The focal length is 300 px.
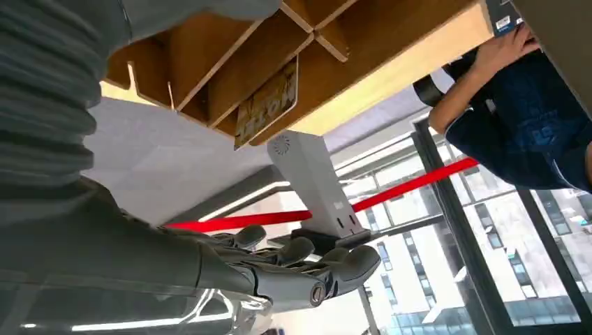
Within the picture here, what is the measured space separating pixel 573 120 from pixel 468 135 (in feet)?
0.68

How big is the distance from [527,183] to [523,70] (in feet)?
0.90

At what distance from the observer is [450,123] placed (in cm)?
82.8

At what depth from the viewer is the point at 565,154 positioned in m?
0.67

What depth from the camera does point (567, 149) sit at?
665 millimetres

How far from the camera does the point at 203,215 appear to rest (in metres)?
2.84

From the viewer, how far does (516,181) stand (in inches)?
30.20

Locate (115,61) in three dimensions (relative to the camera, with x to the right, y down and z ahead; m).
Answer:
(-0.113, -0.068, 0.187)

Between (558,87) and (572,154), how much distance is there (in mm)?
155

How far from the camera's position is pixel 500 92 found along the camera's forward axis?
0.76 m

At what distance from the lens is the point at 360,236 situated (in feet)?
4.07

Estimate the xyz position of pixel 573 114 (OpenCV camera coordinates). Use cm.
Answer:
(60.9, -12.1, 65.8)

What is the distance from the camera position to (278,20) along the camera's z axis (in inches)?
6.79

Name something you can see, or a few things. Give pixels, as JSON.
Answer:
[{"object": "box", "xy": [209, 63]}]
